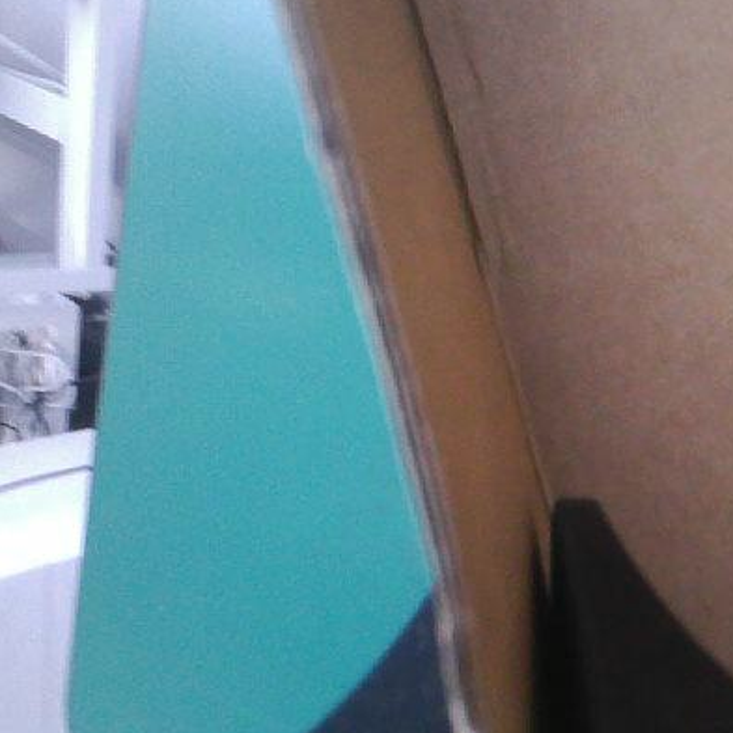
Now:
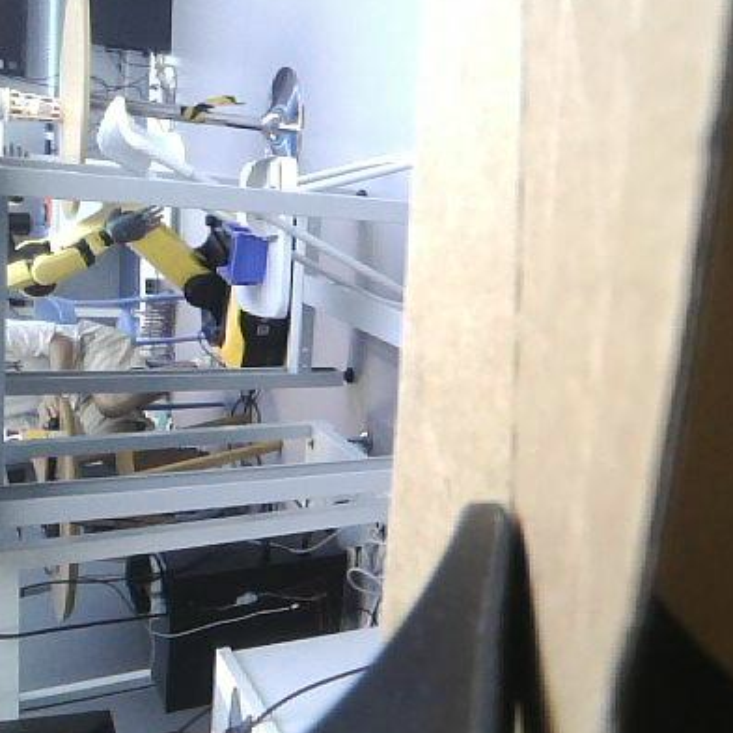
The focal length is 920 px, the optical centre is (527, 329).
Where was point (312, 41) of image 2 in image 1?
out of view
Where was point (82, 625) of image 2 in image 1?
out of view
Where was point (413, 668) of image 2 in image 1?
on the gripper
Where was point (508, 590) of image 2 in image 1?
on the gripper
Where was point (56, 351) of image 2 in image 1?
out of view
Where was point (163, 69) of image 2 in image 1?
out of view
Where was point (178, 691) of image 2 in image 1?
out of view
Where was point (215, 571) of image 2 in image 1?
out of view
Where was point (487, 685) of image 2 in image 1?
on the gripper
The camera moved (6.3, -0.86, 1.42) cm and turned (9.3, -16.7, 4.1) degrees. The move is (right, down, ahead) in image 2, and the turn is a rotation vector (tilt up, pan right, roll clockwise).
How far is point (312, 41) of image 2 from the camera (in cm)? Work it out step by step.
In image 1: out of view, so can't triangulate
Depth ≈ 275.1 cm
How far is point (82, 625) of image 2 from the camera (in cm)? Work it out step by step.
In image 1: out of view, so can't triangulate
Depth ≈ 255.0 cm
